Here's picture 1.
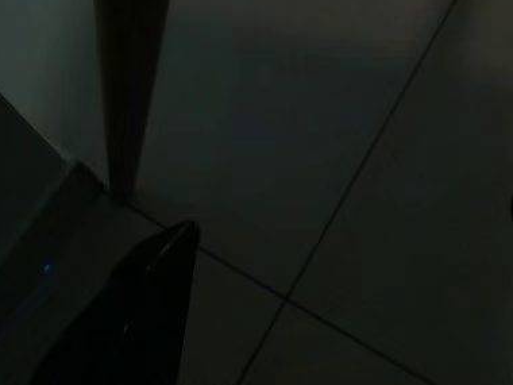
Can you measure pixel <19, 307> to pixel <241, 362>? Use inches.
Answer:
10.3
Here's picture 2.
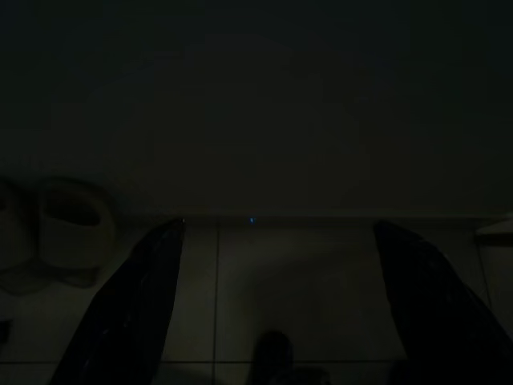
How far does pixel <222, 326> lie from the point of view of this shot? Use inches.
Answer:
24.9
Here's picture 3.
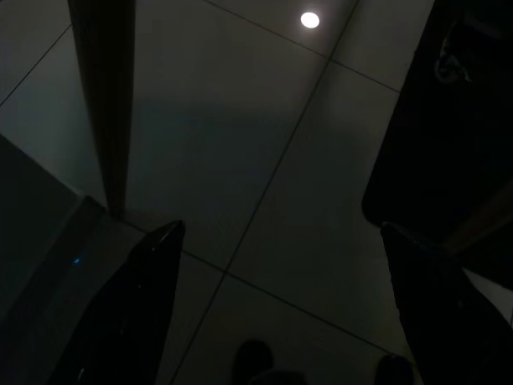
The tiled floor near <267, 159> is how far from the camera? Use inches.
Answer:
30.0
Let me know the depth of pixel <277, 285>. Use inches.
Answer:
25.9
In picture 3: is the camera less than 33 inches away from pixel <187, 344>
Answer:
Yes
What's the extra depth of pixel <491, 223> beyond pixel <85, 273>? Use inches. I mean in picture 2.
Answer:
4.2
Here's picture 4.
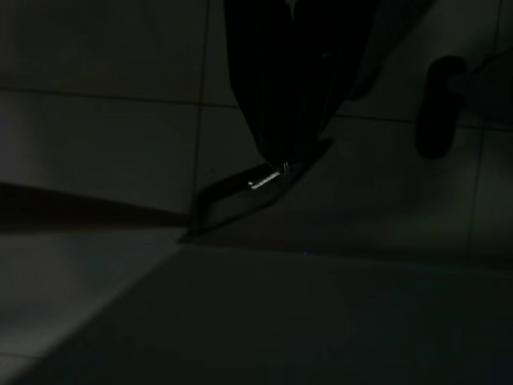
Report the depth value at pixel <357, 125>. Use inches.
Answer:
25.0
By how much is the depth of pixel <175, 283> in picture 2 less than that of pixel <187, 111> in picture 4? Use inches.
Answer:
22.2
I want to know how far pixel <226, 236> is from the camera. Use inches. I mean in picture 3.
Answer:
26.7
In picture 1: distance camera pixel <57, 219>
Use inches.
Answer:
26.2
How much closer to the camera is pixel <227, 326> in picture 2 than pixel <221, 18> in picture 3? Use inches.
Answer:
8.9
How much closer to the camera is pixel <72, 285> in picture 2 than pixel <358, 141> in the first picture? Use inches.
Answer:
4.8
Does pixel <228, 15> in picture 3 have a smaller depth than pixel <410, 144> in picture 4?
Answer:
No
